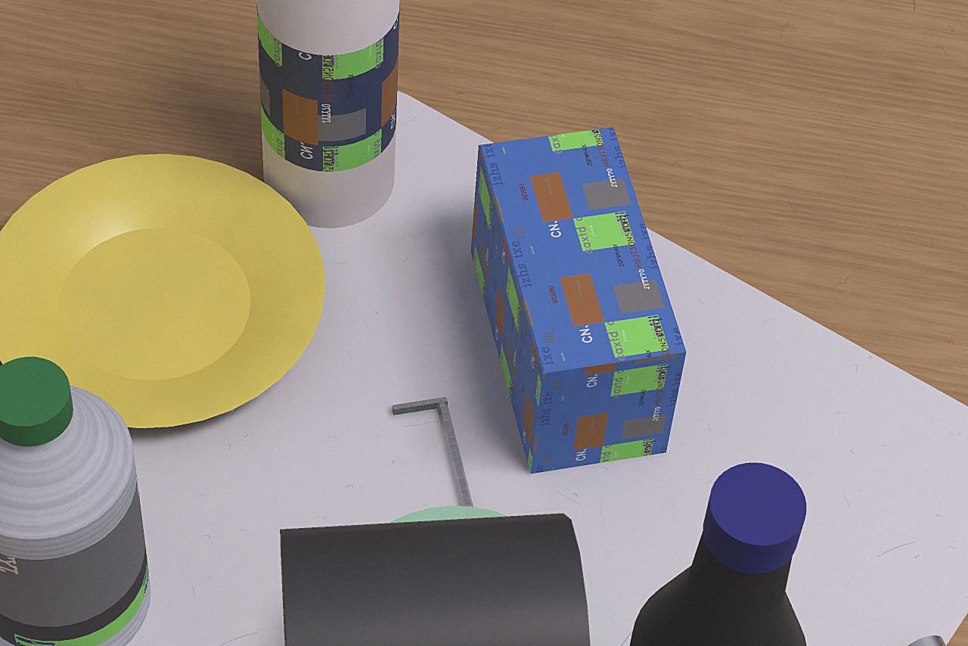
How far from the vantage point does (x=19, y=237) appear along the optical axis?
1.060 meters

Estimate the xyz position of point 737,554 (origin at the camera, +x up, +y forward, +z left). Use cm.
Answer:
(-7.1, 73.9, -7.8)

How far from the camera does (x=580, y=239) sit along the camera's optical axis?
99.7 cm

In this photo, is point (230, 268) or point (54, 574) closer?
point (54, 574)

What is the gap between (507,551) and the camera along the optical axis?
489 mm

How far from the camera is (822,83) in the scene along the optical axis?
1.159m

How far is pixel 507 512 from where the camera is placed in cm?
100.6

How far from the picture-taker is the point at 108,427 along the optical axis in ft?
2.913

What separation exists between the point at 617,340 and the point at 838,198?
19.7 centimetres

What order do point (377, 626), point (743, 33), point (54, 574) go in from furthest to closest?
point (743, 33) → point (54, 574) → point (377, 626)

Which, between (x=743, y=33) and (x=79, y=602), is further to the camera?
(x=743, y=33)

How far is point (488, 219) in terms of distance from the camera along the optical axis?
1029mm

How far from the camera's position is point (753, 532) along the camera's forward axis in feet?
2.410

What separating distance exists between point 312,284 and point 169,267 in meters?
0.067

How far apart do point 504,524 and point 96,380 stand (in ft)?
1.815

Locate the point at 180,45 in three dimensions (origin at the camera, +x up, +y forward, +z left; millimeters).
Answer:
(133, 1153, 145)

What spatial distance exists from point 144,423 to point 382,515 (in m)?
0.106
